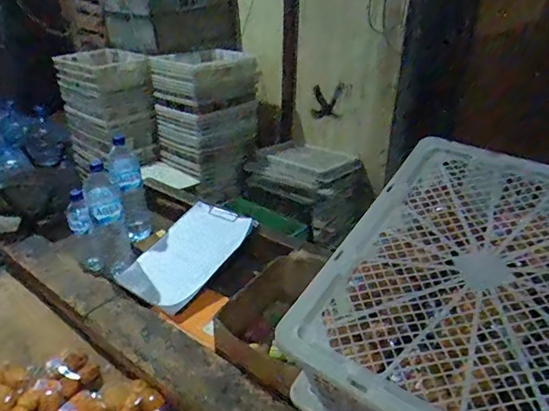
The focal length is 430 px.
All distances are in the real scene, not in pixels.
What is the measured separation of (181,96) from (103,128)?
0.46 meters

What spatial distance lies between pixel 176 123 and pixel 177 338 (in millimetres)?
1736

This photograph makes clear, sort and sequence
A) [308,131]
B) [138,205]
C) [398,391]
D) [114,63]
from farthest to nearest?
[308,131] → [114,63] → [138,205] → [398,391]

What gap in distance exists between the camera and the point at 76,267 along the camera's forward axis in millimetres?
1137

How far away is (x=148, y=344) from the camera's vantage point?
2.805 feet

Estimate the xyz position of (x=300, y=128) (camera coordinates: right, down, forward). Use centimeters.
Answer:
(17.5, -51.9, 292.2)

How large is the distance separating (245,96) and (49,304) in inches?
68.95

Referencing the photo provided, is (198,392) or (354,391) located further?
(198,392)

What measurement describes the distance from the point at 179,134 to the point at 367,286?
204.4cm

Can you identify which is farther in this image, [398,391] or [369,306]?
[369,306]

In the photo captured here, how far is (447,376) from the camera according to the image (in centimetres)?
48.0

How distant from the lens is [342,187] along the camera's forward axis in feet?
7.89

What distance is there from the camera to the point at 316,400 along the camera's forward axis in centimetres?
63.1

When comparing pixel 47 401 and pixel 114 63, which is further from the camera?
pixel 114 63

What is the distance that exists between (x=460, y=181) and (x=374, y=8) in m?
1.83

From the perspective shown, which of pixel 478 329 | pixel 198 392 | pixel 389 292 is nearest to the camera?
pixel 478 329

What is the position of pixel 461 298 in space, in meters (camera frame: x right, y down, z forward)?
(0.237, 0.119, 0.555)

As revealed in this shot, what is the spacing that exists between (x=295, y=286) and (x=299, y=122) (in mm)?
2029

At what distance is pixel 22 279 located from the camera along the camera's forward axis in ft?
3.78

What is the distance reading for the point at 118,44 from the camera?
104.18 inches

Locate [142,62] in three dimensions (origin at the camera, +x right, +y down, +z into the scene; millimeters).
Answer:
(-781, -846, 2530)

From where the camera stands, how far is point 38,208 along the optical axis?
2346 millimetres

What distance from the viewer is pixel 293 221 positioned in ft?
7.95
